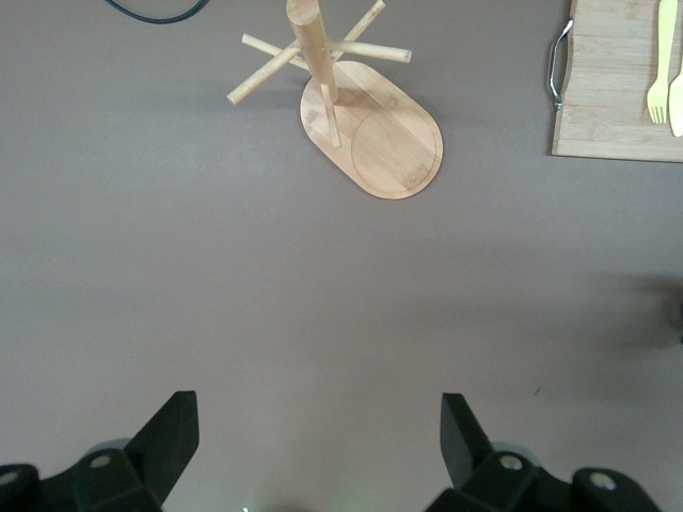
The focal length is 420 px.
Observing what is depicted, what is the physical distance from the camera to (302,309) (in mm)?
632

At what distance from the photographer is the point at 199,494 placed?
0.689m

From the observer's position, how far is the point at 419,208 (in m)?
0.604

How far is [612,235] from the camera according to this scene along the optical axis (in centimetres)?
60.2

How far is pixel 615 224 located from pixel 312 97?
475 mm

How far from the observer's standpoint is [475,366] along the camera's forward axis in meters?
0.640

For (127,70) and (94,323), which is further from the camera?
(94,323)

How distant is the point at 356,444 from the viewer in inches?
26.23

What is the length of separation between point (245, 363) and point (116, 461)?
56.4cm

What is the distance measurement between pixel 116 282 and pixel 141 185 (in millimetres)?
155

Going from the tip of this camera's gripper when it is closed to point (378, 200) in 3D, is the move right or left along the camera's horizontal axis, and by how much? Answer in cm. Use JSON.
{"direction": "right", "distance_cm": 5.9}

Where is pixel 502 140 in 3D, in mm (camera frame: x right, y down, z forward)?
(223, -171, 585)

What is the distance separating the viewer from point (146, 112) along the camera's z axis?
591 millimetres

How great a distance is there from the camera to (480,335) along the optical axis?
0.632 meters

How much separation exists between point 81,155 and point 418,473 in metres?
0.718

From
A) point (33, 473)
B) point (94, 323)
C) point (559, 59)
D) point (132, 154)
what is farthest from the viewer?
point (94, 323)

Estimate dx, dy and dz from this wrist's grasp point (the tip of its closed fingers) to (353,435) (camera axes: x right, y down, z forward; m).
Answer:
(0.024, 0.220, 0.500)

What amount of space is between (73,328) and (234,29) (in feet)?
1.686

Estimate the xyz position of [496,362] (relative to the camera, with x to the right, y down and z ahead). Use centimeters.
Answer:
(23.5, 15.7, 63.8)

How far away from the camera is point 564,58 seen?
1.841 feet

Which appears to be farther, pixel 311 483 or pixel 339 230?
pixel 311 483

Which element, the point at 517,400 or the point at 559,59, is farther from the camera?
the point at 517,400

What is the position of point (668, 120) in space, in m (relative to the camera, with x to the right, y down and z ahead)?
(0.441, -0.192, 0.559)

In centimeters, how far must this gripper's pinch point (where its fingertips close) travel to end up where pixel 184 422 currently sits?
5.1

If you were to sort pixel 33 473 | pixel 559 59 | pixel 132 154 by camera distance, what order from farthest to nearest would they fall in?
1. pixel 132 154
2. pixel 559 59
3. pixel 33 473

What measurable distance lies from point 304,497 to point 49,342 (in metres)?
0.482

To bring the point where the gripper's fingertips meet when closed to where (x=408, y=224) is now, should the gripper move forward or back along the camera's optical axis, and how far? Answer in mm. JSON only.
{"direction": "forward", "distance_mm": 443}
